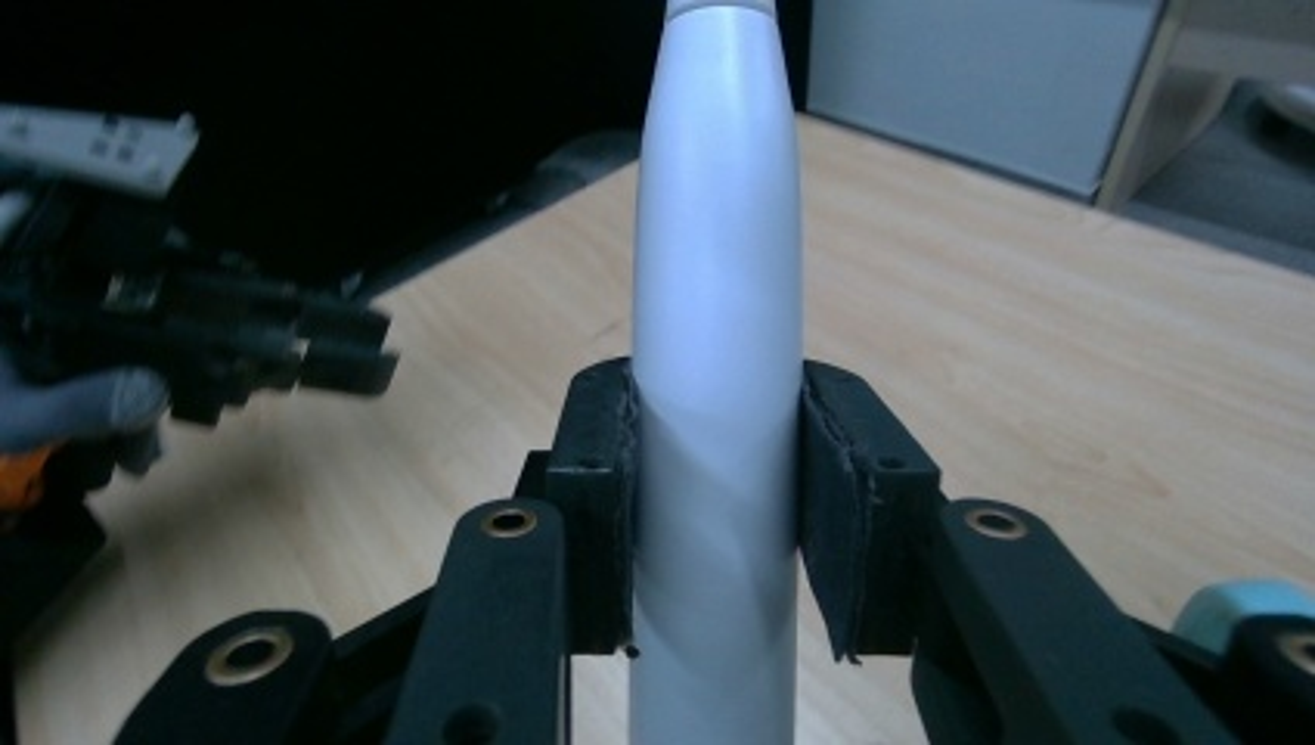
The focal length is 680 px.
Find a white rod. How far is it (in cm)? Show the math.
Location: (717, 324)
Endpoints: (633, 371), (797, 373)
Size in the image = sqrt((797 - 633)^2 + (373 - 371)^2) = 164 px
Real size: about 2.2 cm
Depth = focal length * real size / size in the image = 680 * 2.2 / 164 = 9.1 cm
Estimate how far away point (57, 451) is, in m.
0.274
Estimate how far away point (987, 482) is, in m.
0.296
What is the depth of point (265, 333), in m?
0.308
